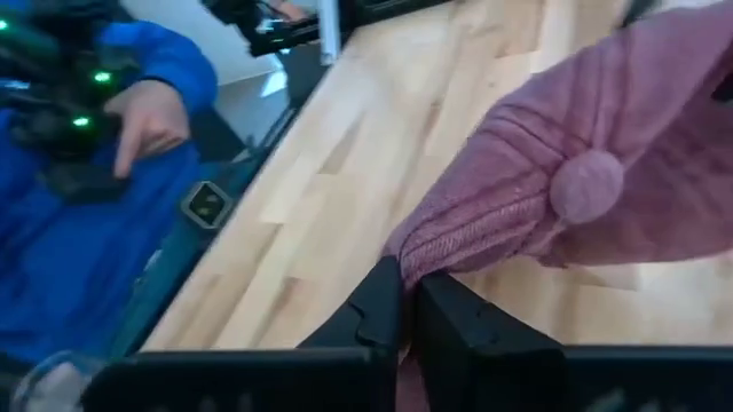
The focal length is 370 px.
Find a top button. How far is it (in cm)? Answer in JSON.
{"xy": [586, 182], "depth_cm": 8.9}
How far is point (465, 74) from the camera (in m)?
0.436
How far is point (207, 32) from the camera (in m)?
3.205
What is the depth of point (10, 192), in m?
0.486
